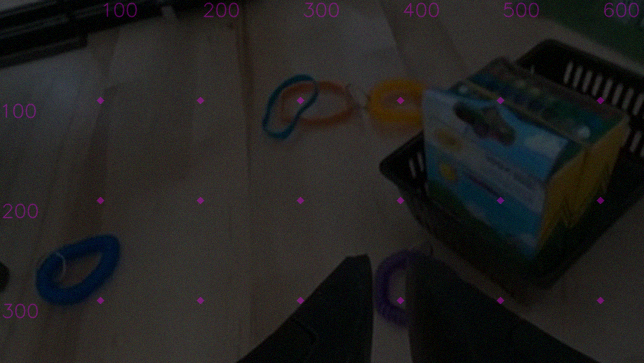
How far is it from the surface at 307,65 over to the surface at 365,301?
About 0.403 meters

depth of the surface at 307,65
About 0.466 meters

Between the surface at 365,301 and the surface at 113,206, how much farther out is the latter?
About 0.314 meters

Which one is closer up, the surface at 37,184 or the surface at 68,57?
The surface at 37,184

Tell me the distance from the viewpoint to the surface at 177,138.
About 0.435 meters

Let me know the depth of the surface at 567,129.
About 0.218 meters

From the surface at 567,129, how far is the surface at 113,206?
About 0.319 meters

